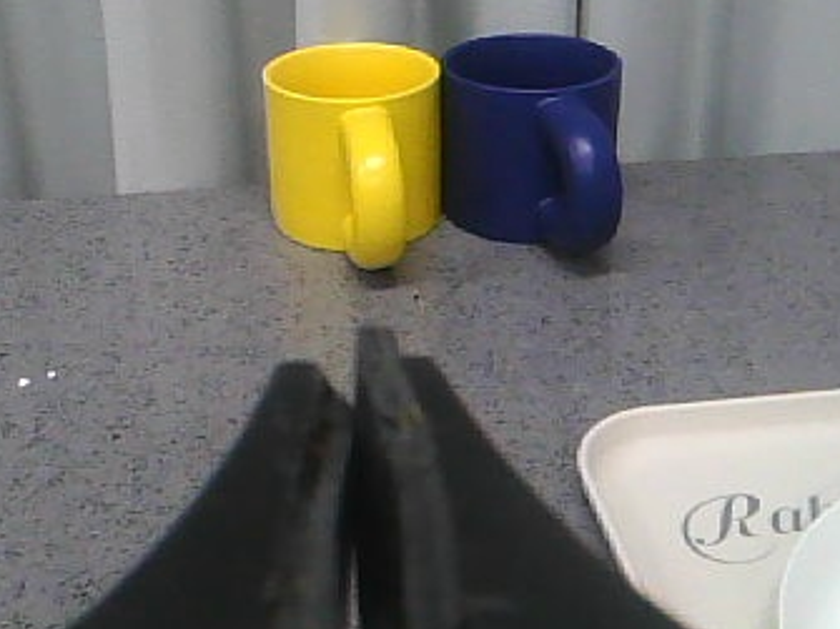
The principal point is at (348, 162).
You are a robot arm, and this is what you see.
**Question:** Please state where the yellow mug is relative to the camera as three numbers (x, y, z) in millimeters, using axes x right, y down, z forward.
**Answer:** (3, -26, 569)

